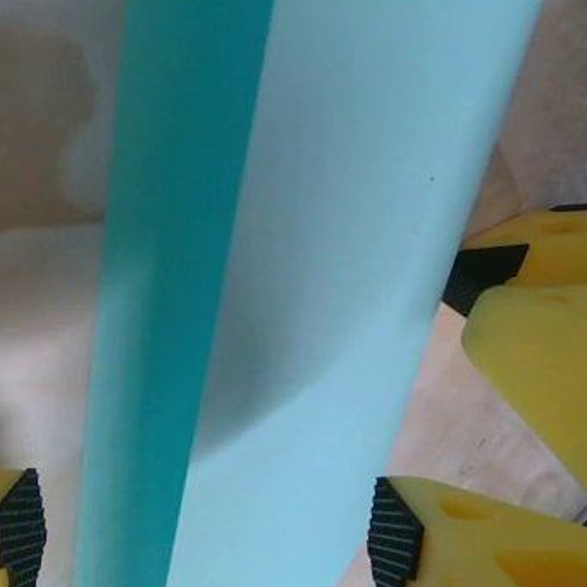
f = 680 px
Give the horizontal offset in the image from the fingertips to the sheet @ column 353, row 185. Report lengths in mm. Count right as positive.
21
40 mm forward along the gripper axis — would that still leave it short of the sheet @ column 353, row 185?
Nope
